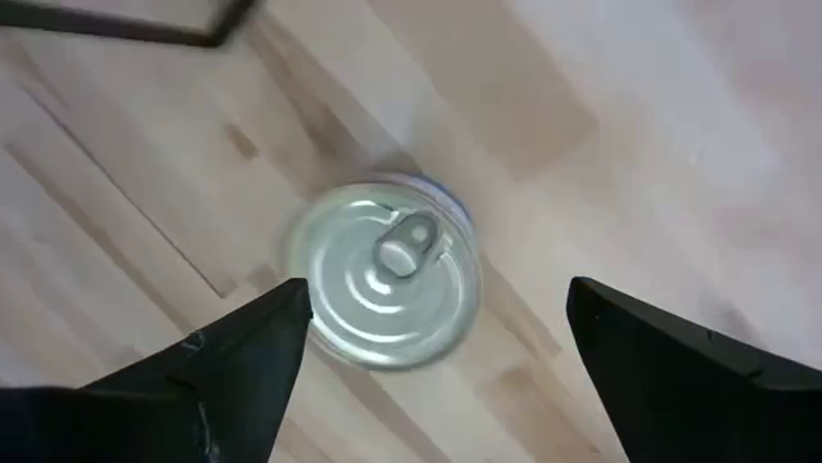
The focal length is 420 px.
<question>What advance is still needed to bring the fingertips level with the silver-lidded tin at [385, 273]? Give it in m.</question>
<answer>Approx. 0.094 m</answer>
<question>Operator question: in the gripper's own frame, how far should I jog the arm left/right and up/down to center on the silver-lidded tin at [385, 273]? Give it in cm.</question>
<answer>2.2 cm left, 4.0 cm down</answer>
